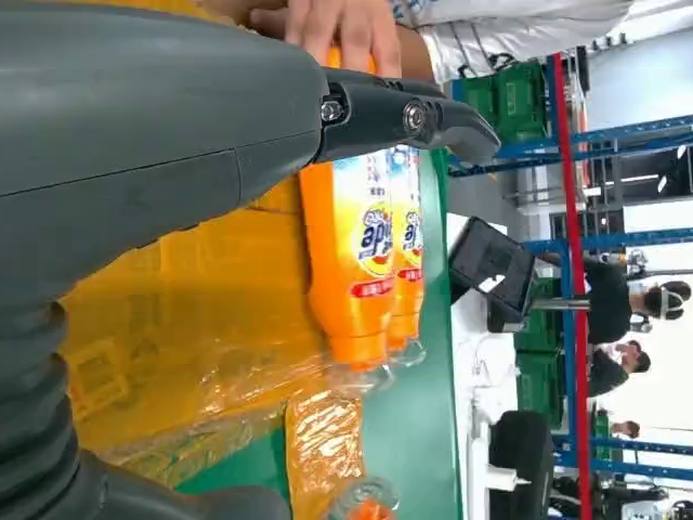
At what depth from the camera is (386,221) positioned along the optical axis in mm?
448

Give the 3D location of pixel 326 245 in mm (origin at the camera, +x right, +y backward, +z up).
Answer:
(-17, -423, 13)

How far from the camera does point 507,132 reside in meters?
2.654

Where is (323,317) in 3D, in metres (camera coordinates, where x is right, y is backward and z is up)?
(-0.021, -0.450, -0.056)

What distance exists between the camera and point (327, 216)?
0.416 metres

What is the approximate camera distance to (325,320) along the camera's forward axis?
44.7 cm

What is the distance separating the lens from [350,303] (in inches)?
16.99

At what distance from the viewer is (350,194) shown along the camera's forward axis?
418 mm

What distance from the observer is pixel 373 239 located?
0.436m

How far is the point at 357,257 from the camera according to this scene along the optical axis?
1.406 ft

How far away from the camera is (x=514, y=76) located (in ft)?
8.579
